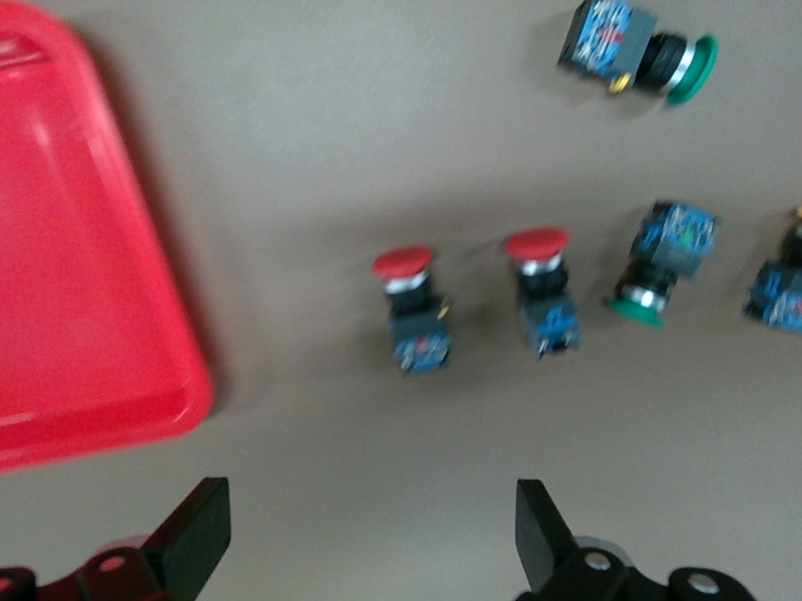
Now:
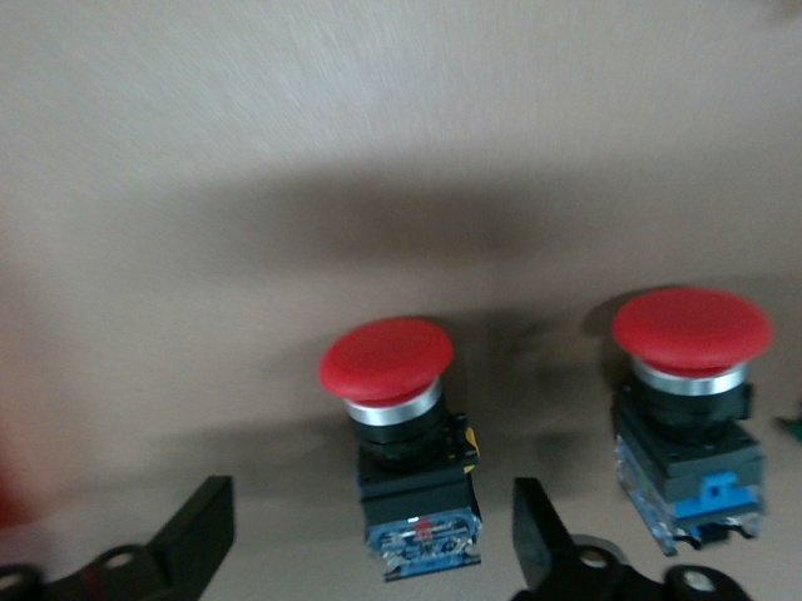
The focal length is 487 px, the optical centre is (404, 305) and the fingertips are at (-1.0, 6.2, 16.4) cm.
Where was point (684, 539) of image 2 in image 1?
[546, 351]
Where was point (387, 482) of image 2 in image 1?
[403, 318]
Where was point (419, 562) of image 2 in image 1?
[420, 365]
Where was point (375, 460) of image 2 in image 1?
[398, 310]
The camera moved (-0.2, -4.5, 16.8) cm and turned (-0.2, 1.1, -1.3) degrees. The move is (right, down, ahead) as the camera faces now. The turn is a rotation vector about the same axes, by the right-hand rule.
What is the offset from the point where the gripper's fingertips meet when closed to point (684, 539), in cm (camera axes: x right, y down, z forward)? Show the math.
Match in image 1: (546, 351)
Lens distortion: small
Corrected for the turn = (546, 351) rotated by (0.2, -1.1, 1.3) degrees = (535, 352)
Shift in y = 352 - 539 = -187 px
Pixels from centre = 352 - 305 = 47 px
Depth = (focal length × move down - pixels from centre × move ahead) / shift = (487 × (-4.5) - 47 × 16.8) / (-187) = (-2191.5 - 789.6) / (-187) = -2981.1 / (-187) = 15.9 cm
Right of the camera ≈ 9.3 cm
Down from the camera ≈ 7.7 cm
Offset = (right, down, depth) - fingertips = (9.3, 7.7, 15.9) - (-1.0, 6.2, 16.4) = (10.3, 1.5, -0.5) cm
Is that point where the fingertips would close? no
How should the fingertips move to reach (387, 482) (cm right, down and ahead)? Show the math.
Match in image 1: (403, 318)
Lens distortion: small
Corrected for the turn = (403, 318) rotated by (0.2, -1.1, 1.3) degrees = (393, 316)
Shift in y = 316 - 482 = -166 px
Pixels from centre = 316 - 305 = 11 px
Depth = (focal length × move down - pixels from centre × move ahead) / shift = (487 × (-4.5) - 11 × 16.8) / (-166) = (-2191.5 - 184.8) / (-166) = -2376.3 / (-166) = 14.3 cm
Right of the camera = (x - centre x) × depth / focal length = (387 - 404) × 14.3 / 487 = -0.5 cm
Down from the camera = (y - centre y) × depth / focal length = (482 - 305) × 14.3 / 487 = 5.2 cm
Offset = (right, down, depth) - fingertips = (-0.5, 5.2, 14.3) - (-1.0, 6.2, 16.4) = (0.5, -1.0, -2.1) cm
Is that point where the fingertips would close? maybe
